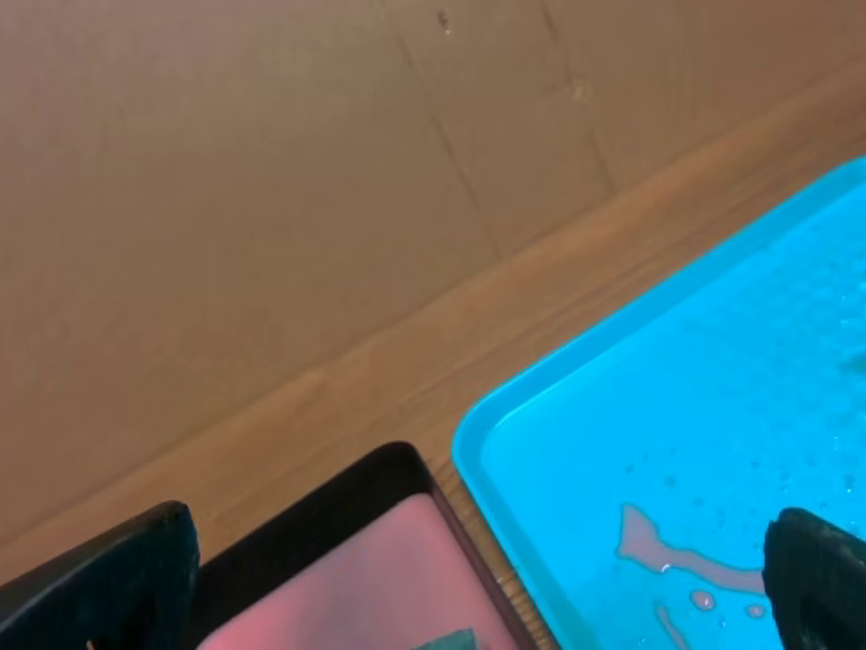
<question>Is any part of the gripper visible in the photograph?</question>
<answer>Yes, dark gripper fingers are visible at the lower edges of the photograph.</answer>
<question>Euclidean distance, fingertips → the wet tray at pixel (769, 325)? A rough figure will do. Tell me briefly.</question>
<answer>roughly 32 cm</answer>
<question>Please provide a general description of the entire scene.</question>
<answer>The photograph shows two trays lying near each other beside a brown, scuffed surface with a wood-toned strip along it. One tray is bright blue with liquid on it, and the other has a dark rim and a pink interior. Dark gripper fingers intrude from the lower left and lower right.</answer>
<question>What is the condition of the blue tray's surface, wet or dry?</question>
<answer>Wet, with scattered droplets</answer>
